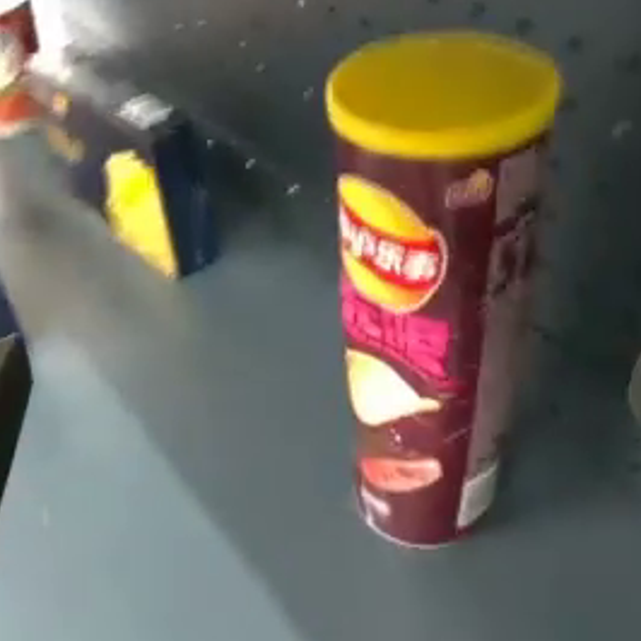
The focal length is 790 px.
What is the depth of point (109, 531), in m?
0.390
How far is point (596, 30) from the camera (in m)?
0.288
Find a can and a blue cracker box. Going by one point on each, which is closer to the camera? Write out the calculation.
Can: pixel (442, 97), depth ≈ 23.2 cm
Blue cracker box: pixel (121, 138), depth ≈ 47.6 cm
Compare the depths: 23.2 < 47.6
Closer: can
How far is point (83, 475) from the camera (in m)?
0.415
